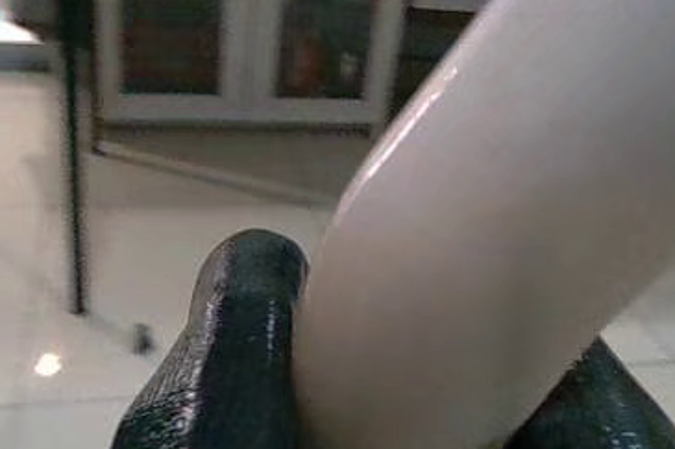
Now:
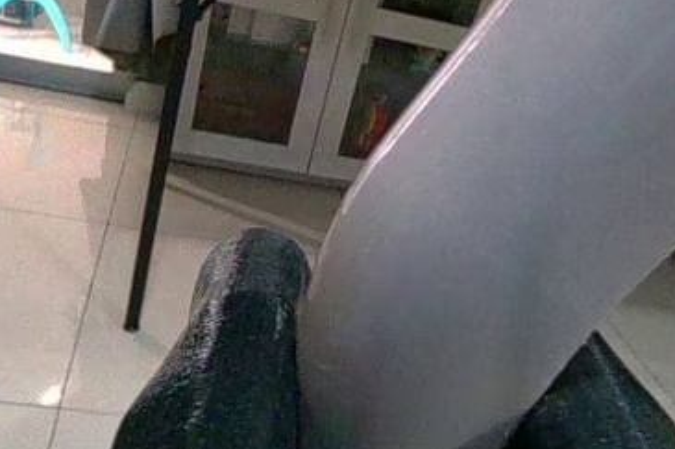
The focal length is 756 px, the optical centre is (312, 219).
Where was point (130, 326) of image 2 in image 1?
[80, 310]
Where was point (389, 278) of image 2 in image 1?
moved
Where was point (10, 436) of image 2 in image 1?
out of view
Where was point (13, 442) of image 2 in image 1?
out of view
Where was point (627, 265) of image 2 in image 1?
on the gripper
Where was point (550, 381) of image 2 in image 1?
on the gripper
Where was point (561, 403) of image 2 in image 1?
on the gripper
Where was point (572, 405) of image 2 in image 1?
on the gripper
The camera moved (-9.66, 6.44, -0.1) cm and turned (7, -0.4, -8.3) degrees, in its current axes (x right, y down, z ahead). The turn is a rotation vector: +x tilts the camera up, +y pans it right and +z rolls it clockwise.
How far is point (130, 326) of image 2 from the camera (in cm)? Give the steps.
Match in image 1: (80, 310)
Lens distortion: small
Without the rotation = (80, 310) rotated by (-7, 0.4, 8.3) degrees = (64, 370)
Shift in x = 64 - 130 = -66 px
Pixels from centre = 64 - 312 = -248 px
Depth = (focal length * move right - pixels from centre * move ahead) / shift = (756 * (-9.66) - (-248) * (-0.1)) / (-66) = (-7302.96 - 24.8) / (-66) = -7327.76 / (-66) = 111.0 cm
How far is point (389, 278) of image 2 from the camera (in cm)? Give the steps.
Match in image 1: it moved, so can't triangulate
Depth by eye ≈ 5.8 cm
